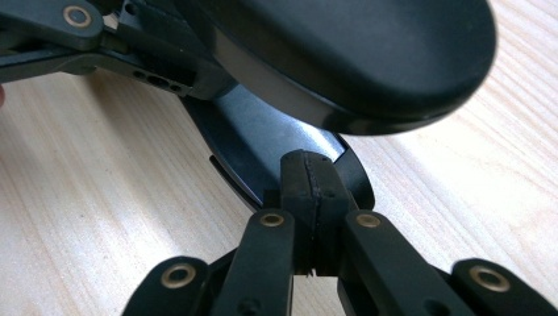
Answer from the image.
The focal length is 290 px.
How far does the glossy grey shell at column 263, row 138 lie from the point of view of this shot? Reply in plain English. The distance between the lens and the glossy grey shell at column 263, row 138 is 0.123m.
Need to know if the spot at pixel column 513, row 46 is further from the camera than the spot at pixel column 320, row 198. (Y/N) Y
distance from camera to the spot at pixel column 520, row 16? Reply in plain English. Seen from the camera, the spot at pixel column 520, row 16 lies at a depth of 0.170m.
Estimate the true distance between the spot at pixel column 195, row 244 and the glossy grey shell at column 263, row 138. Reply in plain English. As the crow flies, the spot at pixel column 195, row 244 to the glossy grey shell at column 263, row 138 is 0.053m.
